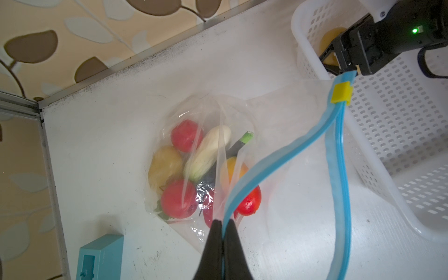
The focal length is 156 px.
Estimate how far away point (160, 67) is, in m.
0.376
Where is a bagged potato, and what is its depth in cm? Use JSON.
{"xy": [164, 167], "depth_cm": 28.9}
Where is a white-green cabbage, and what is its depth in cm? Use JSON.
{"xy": [208, 152], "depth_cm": 27.8}
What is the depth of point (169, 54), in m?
0.379
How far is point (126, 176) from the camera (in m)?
0.351
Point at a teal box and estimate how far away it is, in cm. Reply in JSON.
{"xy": [102, 256], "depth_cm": 28.2}
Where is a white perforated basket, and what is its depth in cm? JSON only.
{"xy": [388, 121], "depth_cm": 29.8}
